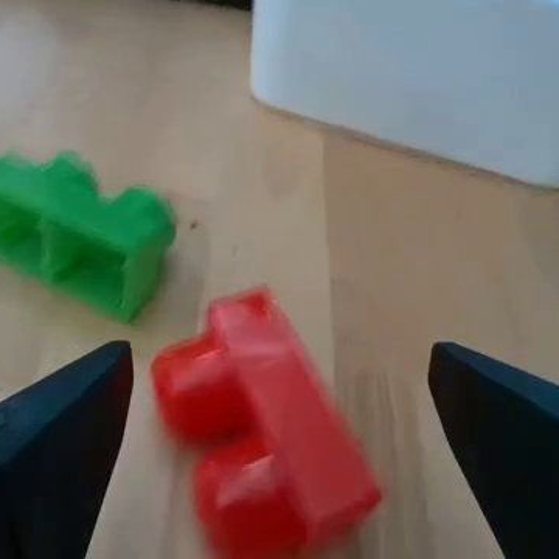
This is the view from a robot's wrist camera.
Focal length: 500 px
If the green block at (65, 233) and the red block at (261, 435) traded places in a tray, with the red block at (261, 435) moving to where the green block at (65, 233) is, which way in the image would the red block at (261, 435) move, right or left?
=> left
If the image gets a direction arrow showing which way the green block at (65, 233) must move to reach the gripper, does it point right or left?
=> right
